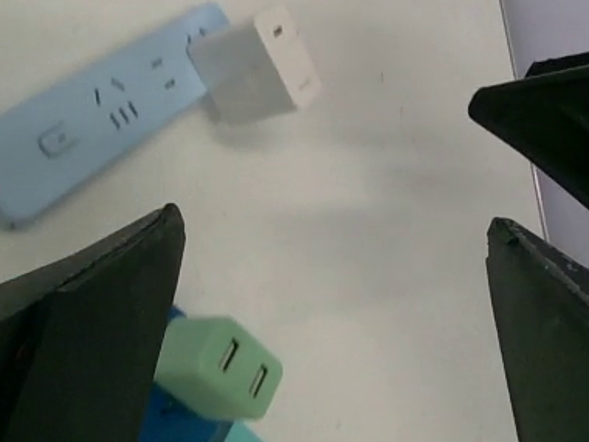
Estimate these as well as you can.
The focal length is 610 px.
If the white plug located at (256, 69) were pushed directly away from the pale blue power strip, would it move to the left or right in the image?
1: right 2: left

1

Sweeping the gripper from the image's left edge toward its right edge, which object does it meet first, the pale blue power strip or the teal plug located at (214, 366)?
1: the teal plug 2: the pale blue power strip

2

